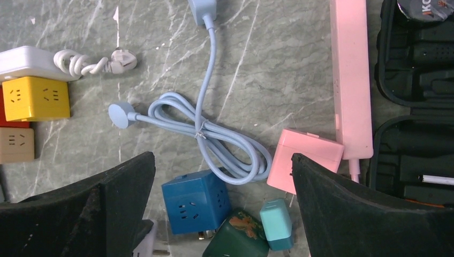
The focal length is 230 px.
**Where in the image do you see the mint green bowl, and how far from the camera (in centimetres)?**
not in the image

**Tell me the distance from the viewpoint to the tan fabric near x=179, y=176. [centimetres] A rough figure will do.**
no tan fabric in view

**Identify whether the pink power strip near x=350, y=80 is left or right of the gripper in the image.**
right

